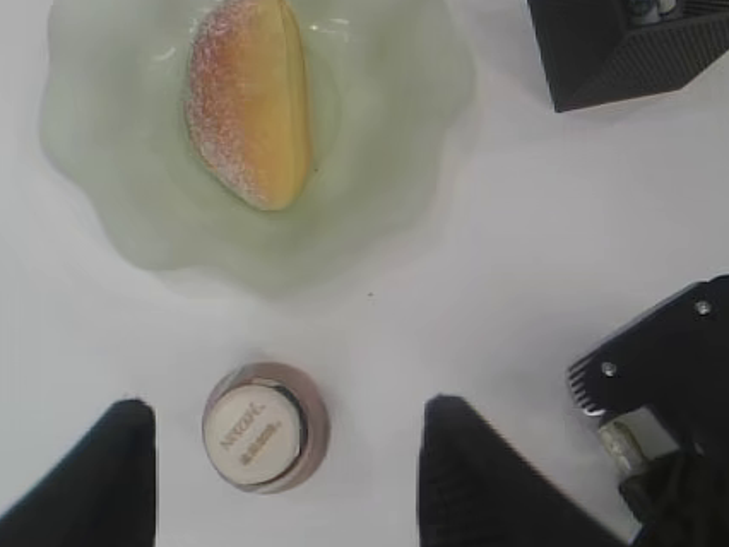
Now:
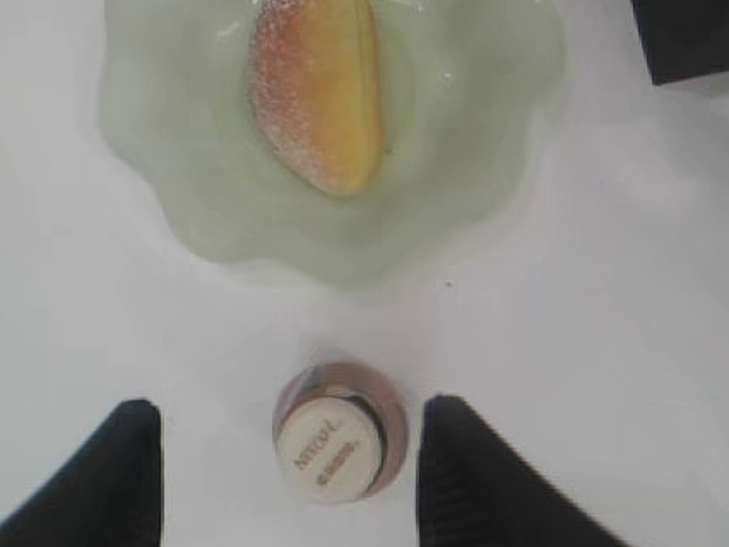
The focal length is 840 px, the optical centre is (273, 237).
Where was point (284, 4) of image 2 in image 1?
[219, 30]
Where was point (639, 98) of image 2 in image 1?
[543, 123]
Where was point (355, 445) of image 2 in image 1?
[277, 426]
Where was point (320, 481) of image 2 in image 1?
[244, 460]
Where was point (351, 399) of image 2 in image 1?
[275, 387]
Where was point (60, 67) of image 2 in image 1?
[3, 87]
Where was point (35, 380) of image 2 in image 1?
out of view
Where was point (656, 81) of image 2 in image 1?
[558, 108]
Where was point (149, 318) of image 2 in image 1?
[88, 328]
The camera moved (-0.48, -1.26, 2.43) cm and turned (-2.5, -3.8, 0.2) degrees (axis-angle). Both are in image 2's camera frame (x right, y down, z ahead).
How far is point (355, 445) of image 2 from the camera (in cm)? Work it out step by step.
Match in image 1: (277, 426)
Lens distortion: small
With the camera's turn undone = (277, 426) rotated by (2.5, 3.8, -0.2) degrees = (333, 388)
Disparity in y = 388 - 445 = -57 px
Pixels from centre = 388 - 237 = 151 px
Depth = (focal length * move down - pixels from centre * move ahead) / disparity = (840 * (-1.26) - 151 * 2.43) / (-57) = (-1058.4 - 366.93) / (-57) = -1425.33 / (-57) = 25.0 cm
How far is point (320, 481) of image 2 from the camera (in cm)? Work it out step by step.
Match in image 1: (244, 460)
Lens distortion: small
With the camera's turn undone = (244, 460) rotated by (2.5, 3.8, -0.2) degrees = (300, 421)
Disparity in y = 421 - 481 = -60 px
Pixels from centre = 421 - 237 = 184 px
Depth = (focal length * move down - pixels from centre * move ahead) / disparity = (840 * (-1.26) - 184 * 2.43) / (-60) = (-1058.4 - 447.12) / (-60) = -1505.52 / (-60) = 25.1 cm
